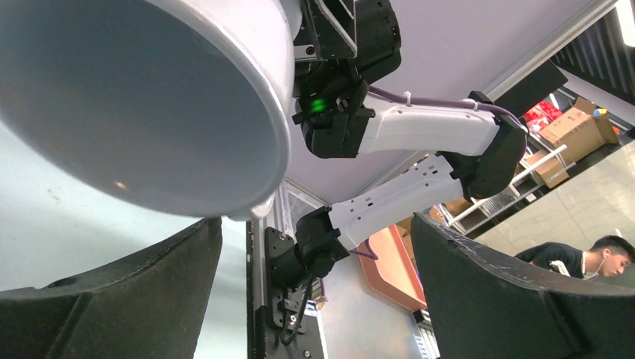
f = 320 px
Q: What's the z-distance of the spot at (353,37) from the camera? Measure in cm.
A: 19.9 cm
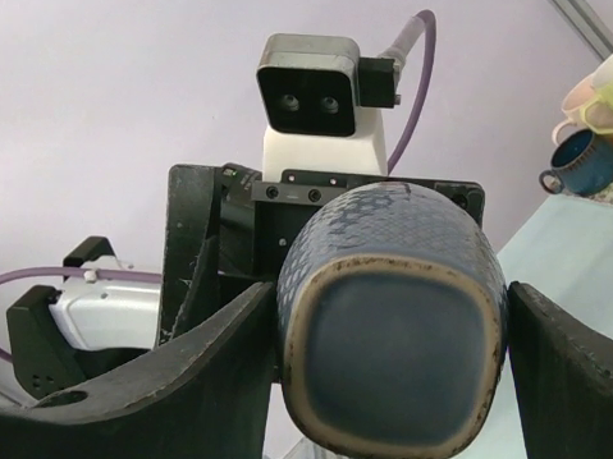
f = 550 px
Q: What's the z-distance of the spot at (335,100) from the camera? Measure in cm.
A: 24.1 cm
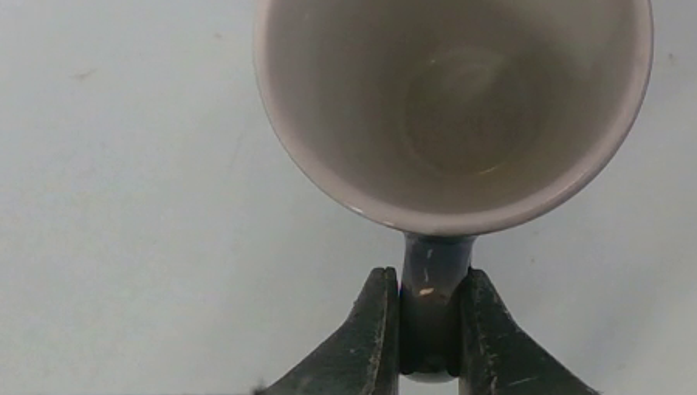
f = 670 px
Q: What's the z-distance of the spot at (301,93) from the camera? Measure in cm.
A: 12.5 cm
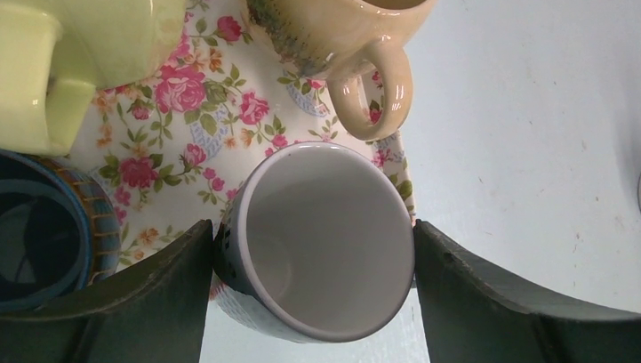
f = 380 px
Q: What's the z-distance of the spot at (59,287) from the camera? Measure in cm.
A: 17.6 cm
